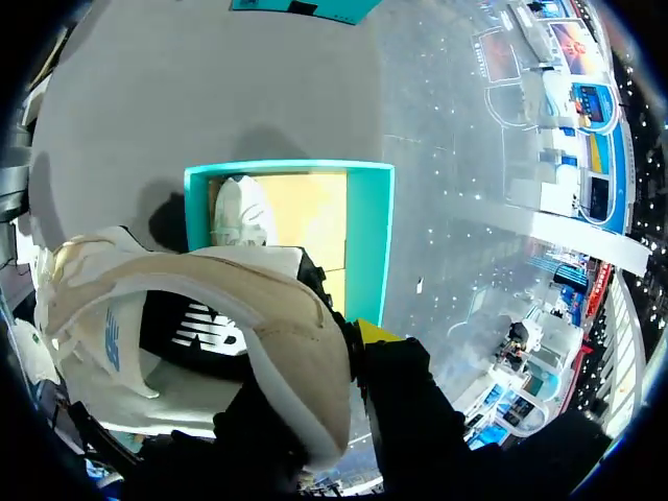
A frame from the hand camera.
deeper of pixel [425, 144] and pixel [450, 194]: Pixel [450, 194]
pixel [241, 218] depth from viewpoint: 311 mm
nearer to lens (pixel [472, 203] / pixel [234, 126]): Pixel [234, 126]
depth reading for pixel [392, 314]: 635 mm
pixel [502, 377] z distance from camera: 3248 mm
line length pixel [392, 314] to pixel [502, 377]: 5258 mm
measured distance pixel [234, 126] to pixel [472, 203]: 747 mm
